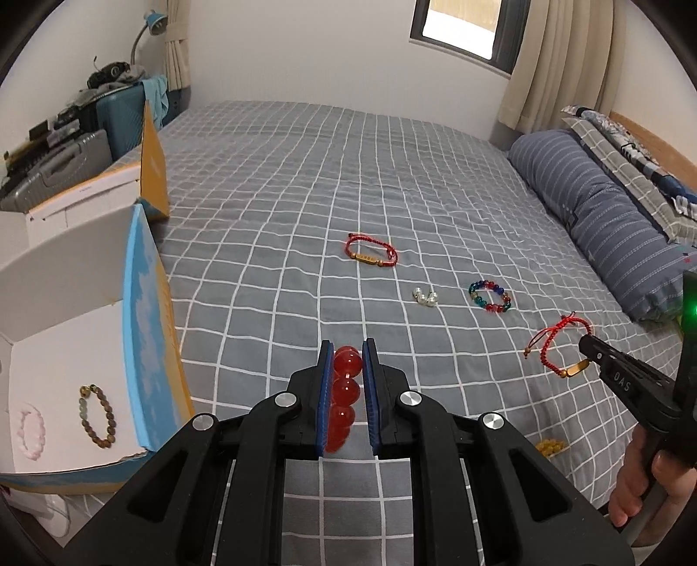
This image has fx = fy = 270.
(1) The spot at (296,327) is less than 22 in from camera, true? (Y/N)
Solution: Y
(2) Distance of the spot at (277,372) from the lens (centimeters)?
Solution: Around 23.9 cm.
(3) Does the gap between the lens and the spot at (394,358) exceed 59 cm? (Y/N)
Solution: N
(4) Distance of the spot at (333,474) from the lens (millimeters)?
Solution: 182 mm, roughly.
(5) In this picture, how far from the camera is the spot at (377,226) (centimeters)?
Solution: I'd estimate 45.1 cm.
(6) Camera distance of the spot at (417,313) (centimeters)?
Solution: About 31.1 cm.
